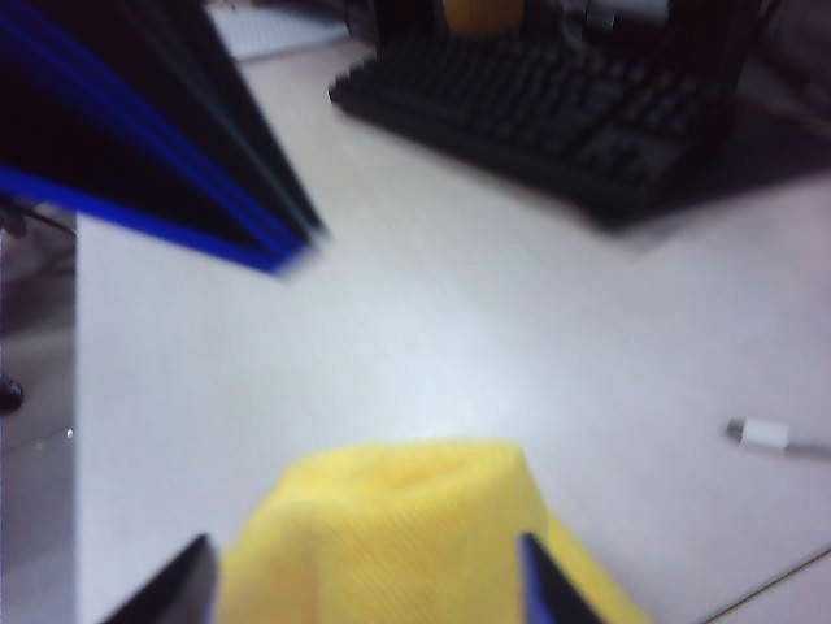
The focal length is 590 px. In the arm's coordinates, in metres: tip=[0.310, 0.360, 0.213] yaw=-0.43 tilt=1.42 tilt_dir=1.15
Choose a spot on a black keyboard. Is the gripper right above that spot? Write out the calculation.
Black keyboard: at (599, 129)
Going straight down, the gripper lands: below the image
Error right in the image: about 0.129 m
Error up in the image: about 0.391 m
Image right, in the arm's axes = (cos(yaw), sin(yaw)) = (cos(-0.43), sin(-0.43)) = (0.909, -0.417)
Image up, in the arm's axes = (-sin(yaw), cos(yaw)) = (0.417, 0.909)
Move = error right * image right + error up * image up = 0.129 * (0.909, -0.417) + 0.391 * (0.417, 0.909) = (0.280, 0.302) m
Target = tip + move = (0.310, 0.360) + (0.280, 0.302) = (0.590, 0.662) m
Length of the move = sqrt(0.280^2 + 0.302^2) = 0.412 m
Lined up (within 0.02 m)? 0.412 >= 0.02, so no
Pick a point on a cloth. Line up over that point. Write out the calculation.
Cloth: at (368, 533)
Going straight down, the gripper lands: below the image
Error right in the image: about -0.013 m
Error up in the image: about 0.037 m
Image right, in the arm's axes = (cos(yaw), sin(yaw)) = (cos(-0.43), sin(-0.43)) = (0.909, -0.417)
Image up, in the arm's axes = (-sin(yaw), cos(yaw)) = (0.417, 0.909)
Move = error right * image right + error up * image up = -0.013 * (0.909, -0.417) + 0.037 * (0.417, 0.909) = (0.004, 0.039) m
Target = tip + move = (0.310, 0.360) + (0.004, 0.039) = (0.314, 0.399) m
Length of the move = sqrt(0.004^2 + 0.039^2) = 0.039 m
Lined up to begin with (within 0.02 m)? 0.039 >= 0.02, so no
